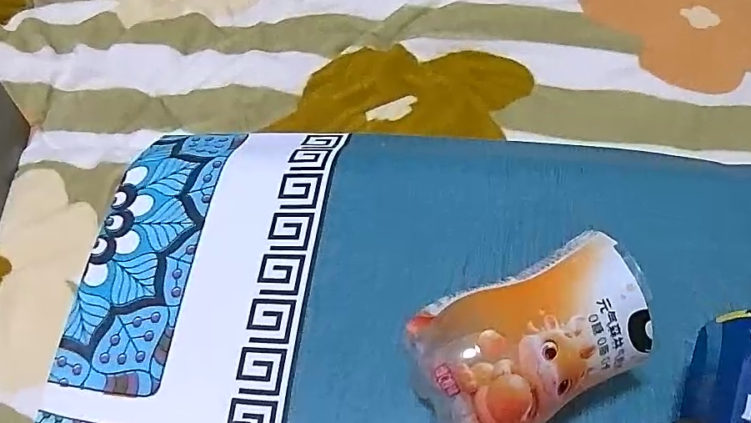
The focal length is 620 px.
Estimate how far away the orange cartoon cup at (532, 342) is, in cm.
22.1
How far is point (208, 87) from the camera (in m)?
0.63
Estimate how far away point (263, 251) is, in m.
0.29
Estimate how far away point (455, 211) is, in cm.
30.6
